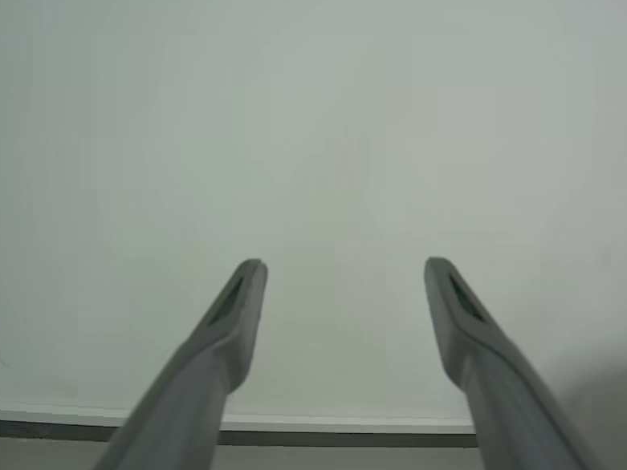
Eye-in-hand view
the point at column 59, row 431/the point at column 130, row 144 farther from lens: the point at column 59, row 431
the point at column 95, row 20 depth from viewpoint: 41.3 centimeters
nearer of the point at column 604, row 46 and the point at column 365, row 361: the point at column 604, row 46
the point at column 612, row 212-the point at column 461, row 32 closer to camera: the point at column 461, row 32
